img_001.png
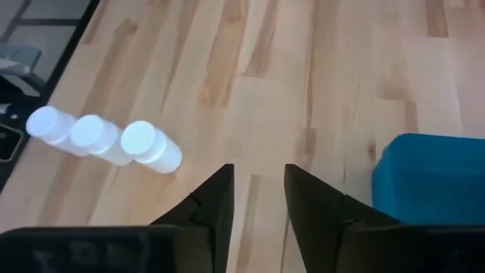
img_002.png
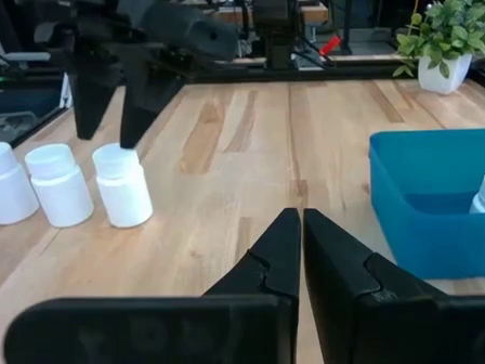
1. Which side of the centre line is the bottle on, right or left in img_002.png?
Left.
